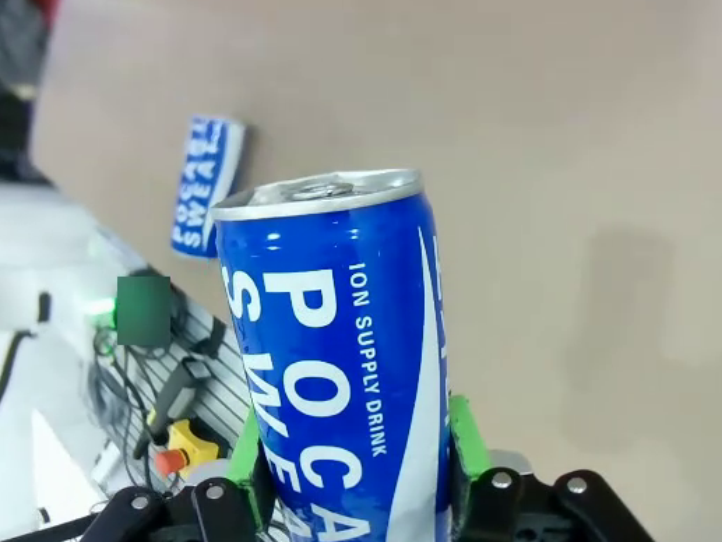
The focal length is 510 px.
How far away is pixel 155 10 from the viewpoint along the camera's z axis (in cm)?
54.6

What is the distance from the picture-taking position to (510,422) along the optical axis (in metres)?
0.331

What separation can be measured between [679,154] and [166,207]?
495 mm

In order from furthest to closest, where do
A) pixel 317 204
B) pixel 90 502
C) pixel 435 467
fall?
pixel 90 502, pixel 435 467, pixel 317 204

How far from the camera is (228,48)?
0.468 meters

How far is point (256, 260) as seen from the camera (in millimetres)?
96

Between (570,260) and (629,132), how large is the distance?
89 millimetres

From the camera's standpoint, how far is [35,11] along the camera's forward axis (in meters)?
1.230

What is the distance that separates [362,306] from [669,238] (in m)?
0.252

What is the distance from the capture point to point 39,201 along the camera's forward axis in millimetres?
1547

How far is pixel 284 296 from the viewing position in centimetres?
9.6

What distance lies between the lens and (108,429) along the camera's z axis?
956 mm

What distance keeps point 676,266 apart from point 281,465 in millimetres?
262

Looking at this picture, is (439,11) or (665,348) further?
(439,11)

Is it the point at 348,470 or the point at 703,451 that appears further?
the point at 703,451

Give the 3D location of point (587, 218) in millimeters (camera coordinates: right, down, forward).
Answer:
(141, -32, 294)

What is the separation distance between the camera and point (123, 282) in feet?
2.533

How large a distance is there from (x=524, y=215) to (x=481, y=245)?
36mm

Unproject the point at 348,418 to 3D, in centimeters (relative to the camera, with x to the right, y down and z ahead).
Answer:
(-0.2, 3.0, 10.1)

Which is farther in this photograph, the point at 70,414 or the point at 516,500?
the point at 70,414

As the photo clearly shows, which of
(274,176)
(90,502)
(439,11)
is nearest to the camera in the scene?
(439,11)

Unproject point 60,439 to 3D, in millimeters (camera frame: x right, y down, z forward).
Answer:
(-671, 379, 960)

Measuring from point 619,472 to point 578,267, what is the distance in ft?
0.456
